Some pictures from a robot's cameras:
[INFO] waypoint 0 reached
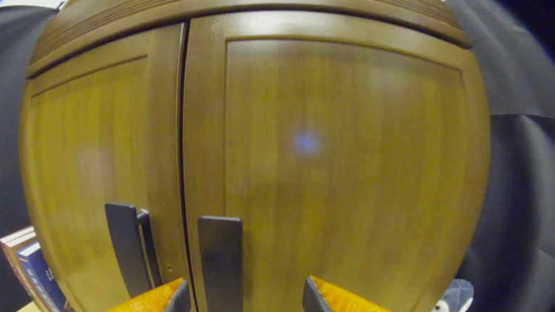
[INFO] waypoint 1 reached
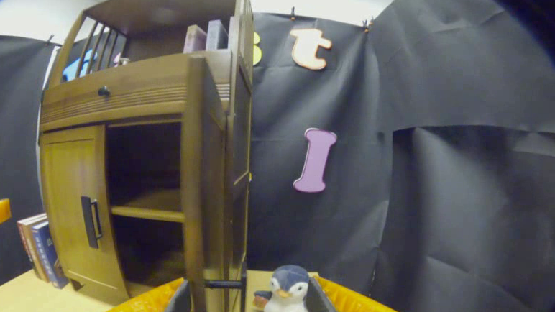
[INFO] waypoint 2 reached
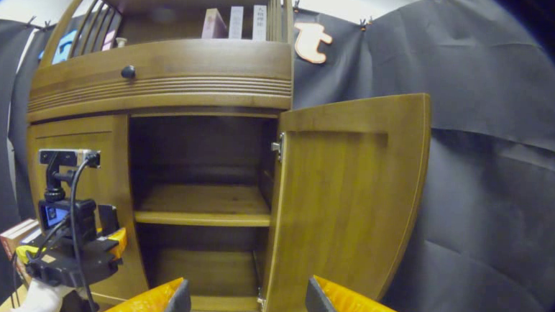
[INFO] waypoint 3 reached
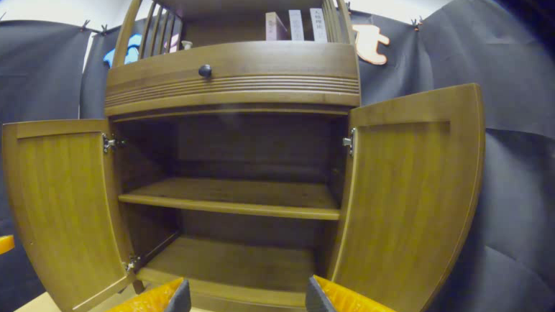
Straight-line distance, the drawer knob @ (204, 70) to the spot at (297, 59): 17.6 cm.
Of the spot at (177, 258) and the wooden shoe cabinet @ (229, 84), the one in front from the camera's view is the wooden shoe cabinet @ (229, 84).
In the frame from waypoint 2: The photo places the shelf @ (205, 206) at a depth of 48.0 cm.
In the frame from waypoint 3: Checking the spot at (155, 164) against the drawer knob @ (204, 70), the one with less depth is the drawer knob @ (204, 70).
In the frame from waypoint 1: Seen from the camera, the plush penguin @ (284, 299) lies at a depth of 45.6 cm.
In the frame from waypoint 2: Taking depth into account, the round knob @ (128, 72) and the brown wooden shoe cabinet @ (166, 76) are 7.1 cm apart.
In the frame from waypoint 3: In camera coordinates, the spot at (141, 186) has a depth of 57.6 cm.
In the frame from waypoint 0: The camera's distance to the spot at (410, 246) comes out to 18.0 cm.
